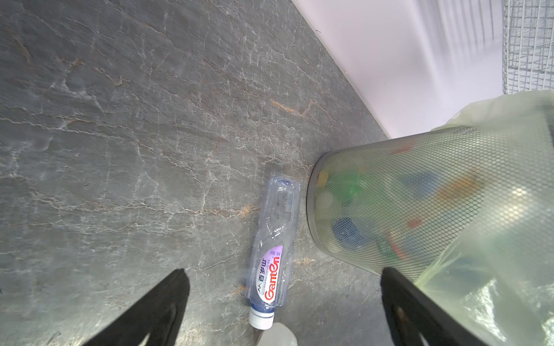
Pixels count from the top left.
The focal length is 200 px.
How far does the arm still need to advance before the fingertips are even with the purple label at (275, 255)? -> About 11.5 cm.
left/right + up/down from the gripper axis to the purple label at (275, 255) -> 0.4 cm to the left; 11.3 cm down.
